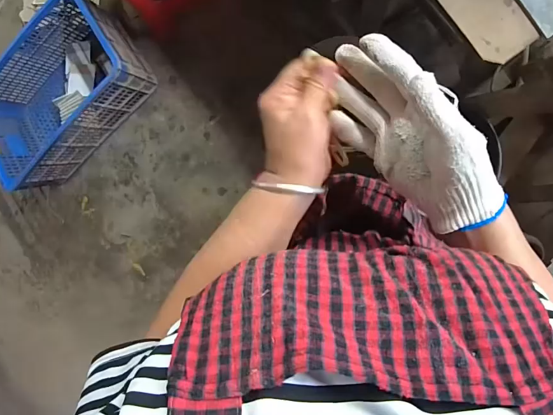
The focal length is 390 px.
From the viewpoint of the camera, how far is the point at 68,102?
1260 mm

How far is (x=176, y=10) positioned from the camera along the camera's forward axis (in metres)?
1.157

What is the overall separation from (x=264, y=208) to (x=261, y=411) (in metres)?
0.185

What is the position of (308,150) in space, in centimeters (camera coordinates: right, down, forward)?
(2.6, -4.6, 31.4)

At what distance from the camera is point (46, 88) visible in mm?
1343

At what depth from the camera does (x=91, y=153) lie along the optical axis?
1371 mm

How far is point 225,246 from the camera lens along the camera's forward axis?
33.5 centimetres

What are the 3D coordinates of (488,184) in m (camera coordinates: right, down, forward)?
(0.161, -0.015, 0.268)

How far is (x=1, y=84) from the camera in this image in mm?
1152

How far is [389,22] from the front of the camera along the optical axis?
1.156 metres

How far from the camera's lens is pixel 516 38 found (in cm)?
46.6

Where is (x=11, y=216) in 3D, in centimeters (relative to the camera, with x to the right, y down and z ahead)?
(-118.5, 6.3, 145.3)

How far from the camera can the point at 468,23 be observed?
47.5 cm
